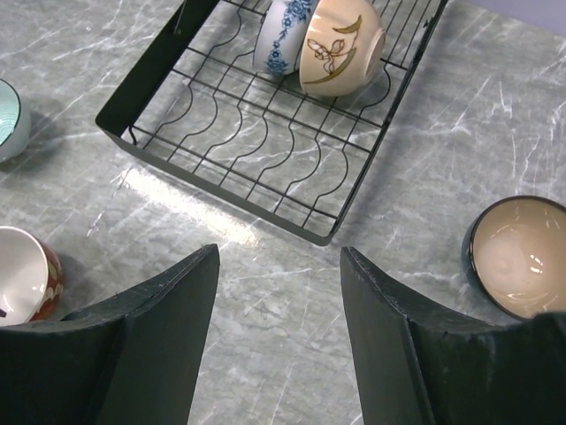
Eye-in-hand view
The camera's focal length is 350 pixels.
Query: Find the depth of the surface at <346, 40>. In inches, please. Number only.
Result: 13.5
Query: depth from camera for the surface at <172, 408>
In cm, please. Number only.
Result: 9.4
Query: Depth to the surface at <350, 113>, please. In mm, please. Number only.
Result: 438
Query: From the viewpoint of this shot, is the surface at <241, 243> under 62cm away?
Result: yes
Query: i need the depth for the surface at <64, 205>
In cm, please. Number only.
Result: 42.3
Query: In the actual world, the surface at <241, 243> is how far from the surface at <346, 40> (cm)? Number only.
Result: 24.3
